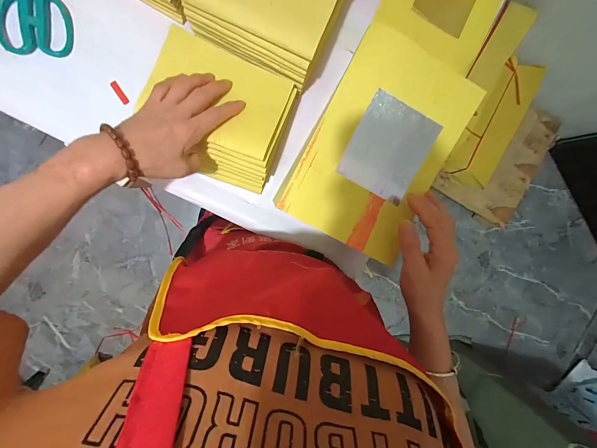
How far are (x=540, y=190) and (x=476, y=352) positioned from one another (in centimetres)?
89.3

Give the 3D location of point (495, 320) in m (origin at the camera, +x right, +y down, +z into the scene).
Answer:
(1.086, 0.529, 1.602)

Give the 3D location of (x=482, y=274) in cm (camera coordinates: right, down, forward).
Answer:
(95.5, 26.4, 151.0)

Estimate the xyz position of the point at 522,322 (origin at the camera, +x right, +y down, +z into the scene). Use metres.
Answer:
(1.250, 0.546, 1.618)

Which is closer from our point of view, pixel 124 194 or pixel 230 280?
pixel 230 280

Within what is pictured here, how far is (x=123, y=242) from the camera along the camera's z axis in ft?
4.103

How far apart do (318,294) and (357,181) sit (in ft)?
0.512

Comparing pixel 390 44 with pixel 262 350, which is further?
pixel 390 44

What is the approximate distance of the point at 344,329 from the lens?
0.213 metres

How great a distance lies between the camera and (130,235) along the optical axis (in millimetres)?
1250

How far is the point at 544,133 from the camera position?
1.327 m

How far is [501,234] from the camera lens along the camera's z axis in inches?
57.56

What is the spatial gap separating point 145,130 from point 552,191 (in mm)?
1892

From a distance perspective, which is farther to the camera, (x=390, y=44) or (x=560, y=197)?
(x=560, y=197)

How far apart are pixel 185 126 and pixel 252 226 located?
17.8 cm

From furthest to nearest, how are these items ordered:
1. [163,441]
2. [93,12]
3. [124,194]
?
[124,194]
[93,12]
[163,441]

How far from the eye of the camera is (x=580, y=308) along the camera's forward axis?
1.650 metres

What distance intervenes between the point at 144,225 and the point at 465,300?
5.377 ft

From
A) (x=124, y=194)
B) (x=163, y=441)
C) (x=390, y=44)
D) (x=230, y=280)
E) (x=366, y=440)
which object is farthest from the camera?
(x=124, y=194)

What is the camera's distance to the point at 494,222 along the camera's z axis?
1397 mm

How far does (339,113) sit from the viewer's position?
333mm

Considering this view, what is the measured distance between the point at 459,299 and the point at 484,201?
0.542 metres

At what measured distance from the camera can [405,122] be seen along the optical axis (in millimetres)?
340
